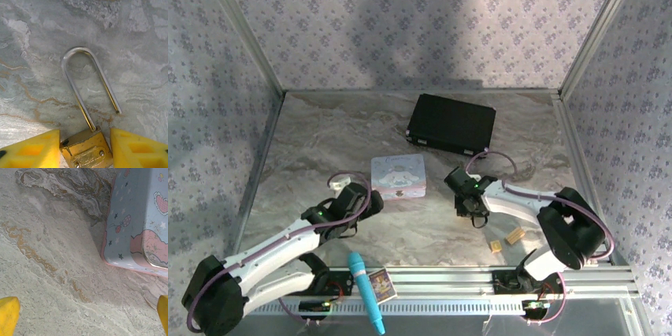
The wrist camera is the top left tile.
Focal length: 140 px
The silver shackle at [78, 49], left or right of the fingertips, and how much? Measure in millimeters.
left 5
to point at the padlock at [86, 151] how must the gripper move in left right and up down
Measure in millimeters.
right 0, down 7
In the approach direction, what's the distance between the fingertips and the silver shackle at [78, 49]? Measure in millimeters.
21
